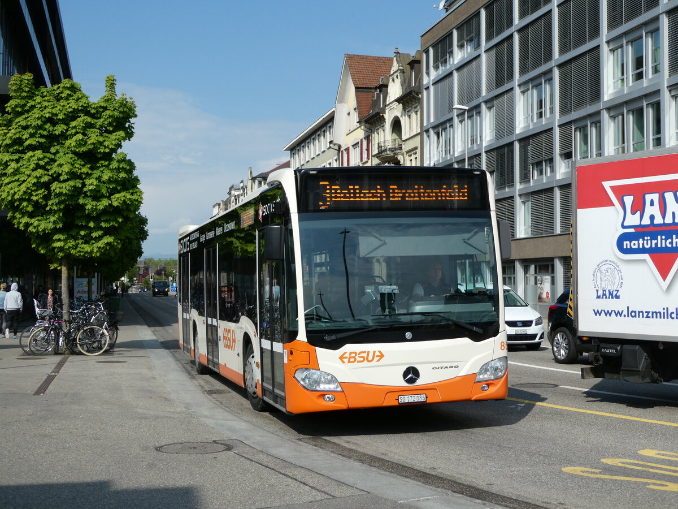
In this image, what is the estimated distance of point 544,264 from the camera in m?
41.7

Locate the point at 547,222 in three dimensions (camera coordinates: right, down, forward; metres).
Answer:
(10.17, -1.56, 41.06)

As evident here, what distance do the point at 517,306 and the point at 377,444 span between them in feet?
44.4

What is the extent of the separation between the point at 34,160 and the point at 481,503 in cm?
1669

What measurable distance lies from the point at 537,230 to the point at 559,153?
4239 millimetres

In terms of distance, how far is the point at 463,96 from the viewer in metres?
50.3

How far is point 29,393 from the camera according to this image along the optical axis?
12133mm

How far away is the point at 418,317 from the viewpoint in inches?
345

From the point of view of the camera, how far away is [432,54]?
5525cm

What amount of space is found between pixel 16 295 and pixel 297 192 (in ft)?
64.0

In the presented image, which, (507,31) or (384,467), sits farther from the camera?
(507,31)

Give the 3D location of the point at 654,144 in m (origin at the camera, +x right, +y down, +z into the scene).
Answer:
(12.38, -4.31, 33.00)

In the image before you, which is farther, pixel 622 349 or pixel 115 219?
pixel 115 219

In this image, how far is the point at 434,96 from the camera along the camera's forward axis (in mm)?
54688

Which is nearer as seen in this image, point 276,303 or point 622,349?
point 276,303

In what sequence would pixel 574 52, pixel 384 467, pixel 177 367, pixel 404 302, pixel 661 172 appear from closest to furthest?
pixel 384 467
pixel 404 302
pixel 661 172
pixel 177 367
pixel 574 52

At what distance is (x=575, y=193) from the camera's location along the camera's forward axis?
38.1 ft

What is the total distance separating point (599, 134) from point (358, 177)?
1193 inches

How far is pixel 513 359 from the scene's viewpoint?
18.3m

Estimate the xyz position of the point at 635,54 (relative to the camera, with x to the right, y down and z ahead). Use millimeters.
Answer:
(12026, -8112, 34062)

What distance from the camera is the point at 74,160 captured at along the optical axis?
2009cm

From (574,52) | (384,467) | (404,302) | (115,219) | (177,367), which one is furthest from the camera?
(574,52)

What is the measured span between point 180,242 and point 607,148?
75.0 feet
